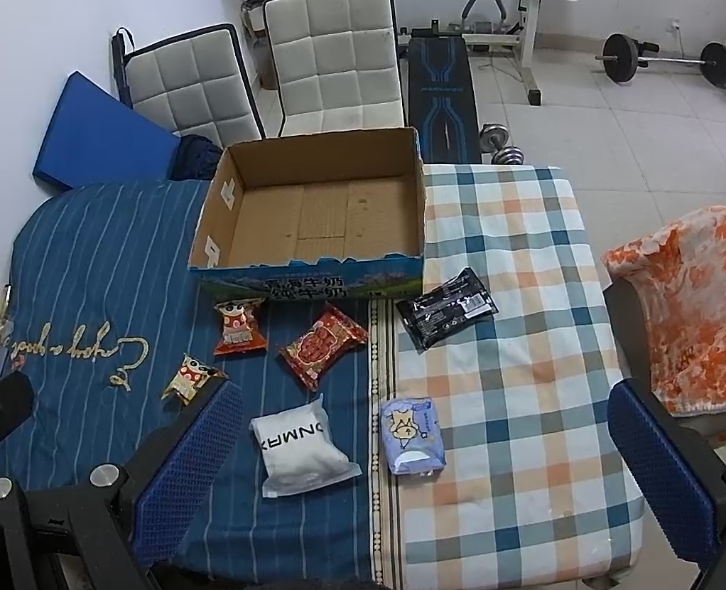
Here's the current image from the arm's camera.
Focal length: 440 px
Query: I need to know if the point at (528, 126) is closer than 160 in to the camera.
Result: yes
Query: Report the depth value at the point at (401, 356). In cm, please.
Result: 60.0 cm
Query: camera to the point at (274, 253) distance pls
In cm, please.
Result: 70.9 cm
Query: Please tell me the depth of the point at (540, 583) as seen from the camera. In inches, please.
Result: 16.8 in
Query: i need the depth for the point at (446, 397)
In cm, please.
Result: 56.3 cm
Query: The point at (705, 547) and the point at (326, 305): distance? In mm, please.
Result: 585 mm
